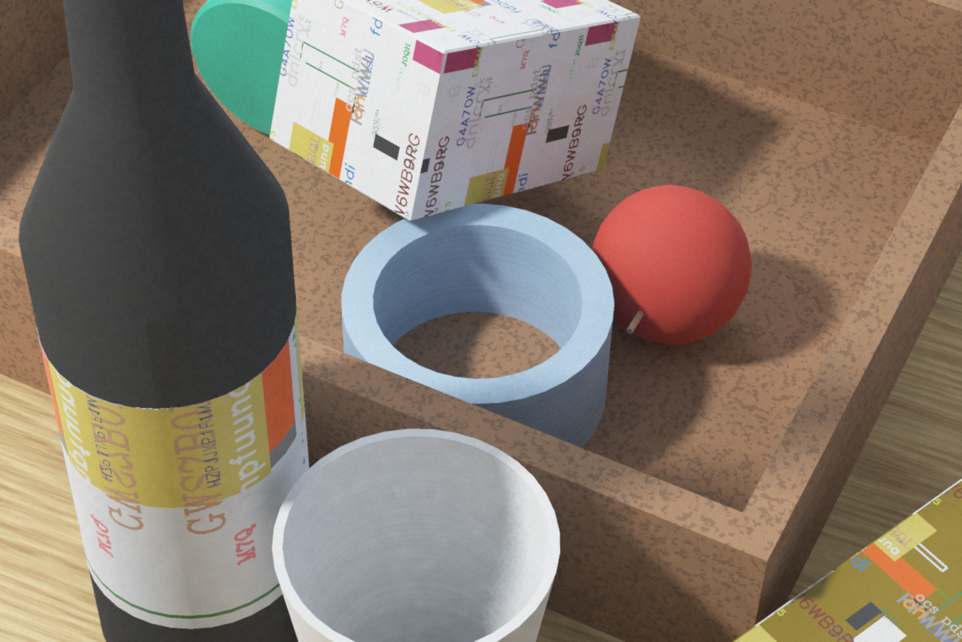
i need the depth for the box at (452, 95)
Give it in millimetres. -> about 749 mm
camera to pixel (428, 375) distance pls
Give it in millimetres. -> about 730 mm
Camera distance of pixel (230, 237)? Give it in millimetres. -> about 564 mm
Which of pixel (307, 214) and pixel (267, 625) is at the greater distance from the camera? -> pixel (307, 214)
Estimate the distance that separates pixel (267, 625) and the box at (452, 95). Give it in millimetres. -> about 201 mm
